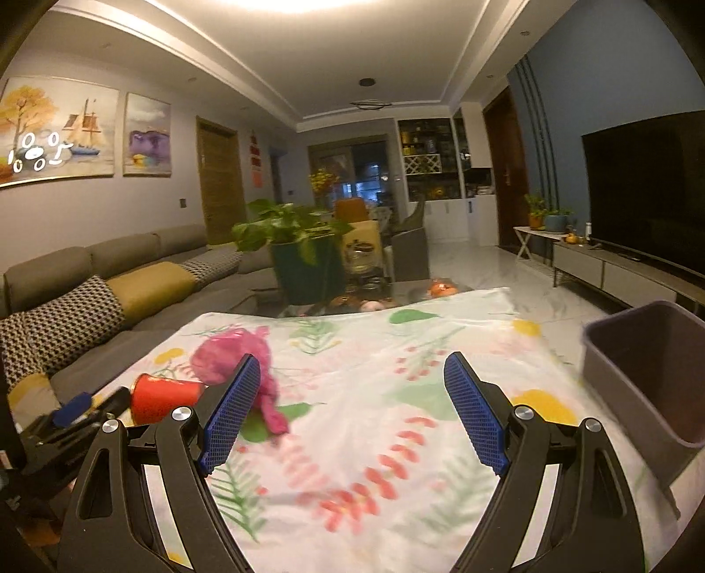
The distance from the camera to the point at (x=169, y=288) comes out to 1.40 m.
From the viewpoint of this photo, the point at (x=351, y=430) is 0.22 m away.
The distance from the camera to the point at (x=313, y=169) is 4.73 m.
Comparing how far the point at (x=372, y=420) and the point at (x=486, y=227) are from the camera, the nearer is the point at (x=372, y=420).
